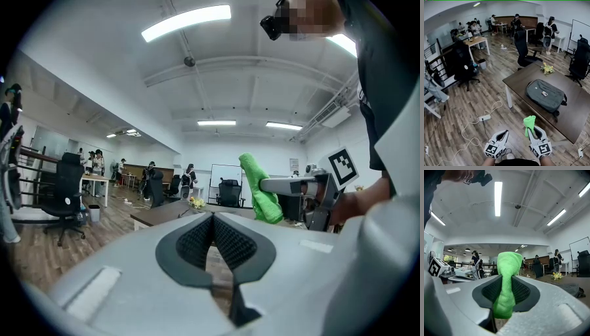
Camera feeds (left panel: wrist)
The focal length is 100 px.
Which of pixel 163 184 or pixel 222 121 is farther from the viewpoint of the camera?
pixel 163 184

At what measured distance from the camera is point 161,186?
178.4cm

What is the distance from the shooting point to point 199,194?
4083 millimetres

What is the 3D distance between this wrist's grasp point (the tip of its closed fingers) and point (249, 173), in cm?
11.1

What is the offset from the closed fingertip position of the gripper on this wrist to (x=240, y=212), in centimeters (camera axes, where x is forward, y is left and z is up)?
(86.8, -29.8, -46.0)

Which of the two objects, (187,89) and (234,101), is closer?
(187,89)

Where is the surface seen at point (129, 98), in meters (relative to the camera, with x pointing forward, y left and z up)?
(1.610, 1.881, 1.537)

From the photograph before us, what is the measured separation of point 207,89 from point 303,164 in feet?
15.372

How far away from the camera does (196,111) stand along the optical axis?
3225mm

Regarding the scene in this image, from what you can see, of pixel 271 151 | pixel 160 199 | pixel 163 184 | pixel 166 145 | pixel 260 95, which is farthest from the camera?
pixel 163 184

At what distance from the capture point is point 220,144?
4.225 metres

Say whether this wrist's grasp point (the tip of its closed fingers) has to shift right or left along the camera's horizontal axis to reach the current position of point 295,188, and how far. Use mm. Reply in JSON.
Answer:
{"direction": "right", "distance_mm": 131}

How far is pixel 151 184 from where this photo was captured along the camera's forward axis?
4.702ft

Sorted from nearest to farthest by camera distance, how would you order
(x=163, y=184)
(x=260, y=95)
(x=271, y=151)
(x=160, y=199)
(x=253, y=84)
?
(x=160, y=199) → (x=253, y=84) → (x=260, y=95) → (x=271, y=151) → (x=163, y=184)

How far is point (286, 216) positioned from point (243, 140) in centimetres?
422.2

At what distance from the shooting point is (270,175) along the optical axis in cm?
362.1

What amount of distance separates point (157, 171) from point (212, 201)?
2755mm

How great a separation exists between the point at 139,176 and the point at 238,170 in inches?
193.80

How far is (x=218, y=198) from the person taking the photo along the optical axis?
2189mm

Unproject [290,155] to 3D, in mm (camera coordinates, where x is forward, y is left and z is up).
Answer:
(3565, -3342, 423)

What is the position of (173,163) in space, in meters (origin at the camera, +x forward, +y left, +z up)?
(4.279, 1.722, 0.064)

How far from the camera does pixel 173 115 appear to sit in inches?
132.52

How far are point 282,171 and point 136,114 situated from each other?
5.221m

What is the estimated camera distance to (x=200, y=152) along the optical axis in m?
4.332

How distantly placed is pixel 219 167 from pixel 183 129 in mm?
2345

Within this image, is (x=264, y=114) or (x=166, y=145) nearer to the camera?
(x=264, y=114)

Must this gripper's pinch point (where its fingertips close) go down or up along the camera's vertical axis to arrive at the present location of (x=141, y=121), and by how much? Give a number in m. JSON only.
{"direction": "up", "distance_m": 1.194}
